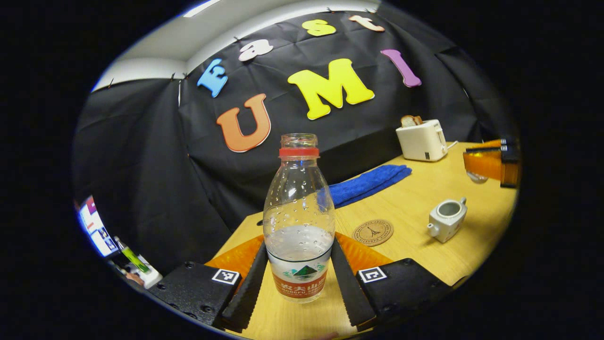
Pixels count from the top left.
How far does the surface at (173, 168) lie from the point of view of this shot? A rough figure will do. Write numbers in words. twenty-two inches
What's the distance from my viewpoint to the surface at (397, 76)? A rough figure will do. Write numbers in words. nineteen inches
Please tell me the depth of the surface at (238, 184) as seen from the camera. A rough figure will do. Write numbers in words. twenty-seven inches
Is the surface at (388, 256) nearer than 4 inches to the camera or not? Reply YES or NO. NO
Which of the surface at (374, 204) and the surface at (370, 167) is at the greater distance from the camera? the surface at (370, 167)
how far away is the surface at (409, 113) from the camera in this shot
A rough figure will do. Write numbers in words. twenty-two inches
